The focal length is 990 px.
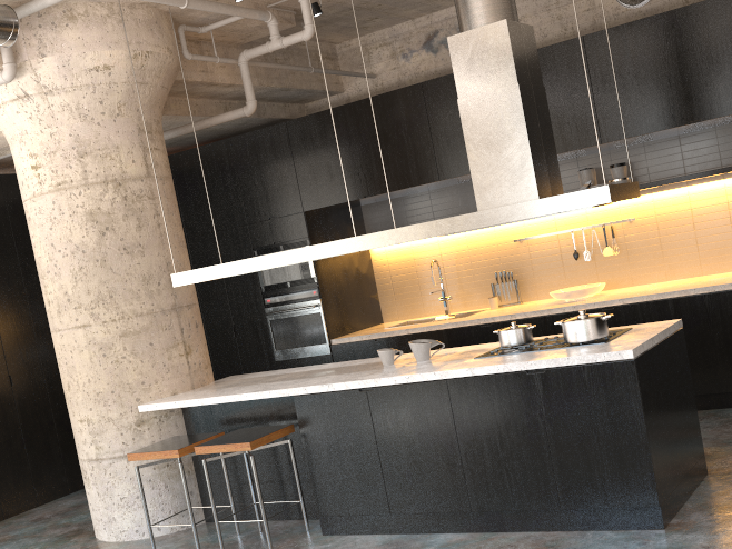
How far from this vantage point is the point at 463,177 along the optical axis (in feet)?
28.1

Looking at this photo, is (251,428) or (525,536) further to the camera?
(251,428)

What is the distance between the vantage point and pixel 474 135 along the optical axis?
5557mm

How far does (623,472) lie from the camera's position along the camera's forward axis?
5.02m

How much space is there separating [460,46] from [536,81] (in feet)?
1.60

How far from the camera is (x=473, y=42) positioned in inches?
217

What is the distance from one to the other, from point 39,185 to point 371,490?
318 cm

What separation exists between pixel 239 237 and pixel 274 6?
2418 mm

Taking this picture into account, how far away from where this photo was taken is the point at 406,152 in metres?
8.60

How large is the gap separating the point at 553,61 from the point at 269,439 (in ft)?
12.5

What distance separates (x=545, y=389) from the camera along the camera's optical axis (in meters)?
5.19

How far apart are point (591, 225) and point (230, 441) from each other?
4252 mm

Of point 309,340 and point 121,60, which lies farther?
point 309,340

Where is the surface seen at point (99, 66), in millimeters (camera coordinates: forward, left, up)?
(6776, 1785, 1396)

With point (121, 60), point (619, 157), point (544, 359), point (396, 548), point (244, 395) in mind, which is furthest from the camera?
point (619, 157)

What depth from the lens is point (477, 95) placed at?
552cm

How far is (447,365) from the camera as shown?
226 inches

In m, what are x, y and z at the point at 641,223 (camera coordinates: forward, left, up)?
(8.60, -2.42, 0.44)

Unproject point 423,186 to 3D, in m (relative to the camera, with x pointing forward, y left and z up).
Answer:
(8.75, -0.51, 0.78)

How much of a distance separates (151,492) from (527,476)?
9.58 ft

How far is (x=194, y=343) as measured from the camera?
723 cm

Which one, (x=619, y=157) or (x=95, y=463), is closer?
(x=95, y=463)

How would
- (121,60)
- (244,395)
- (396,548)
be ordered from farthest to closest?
(121,60)
(244,395)
(396,548)
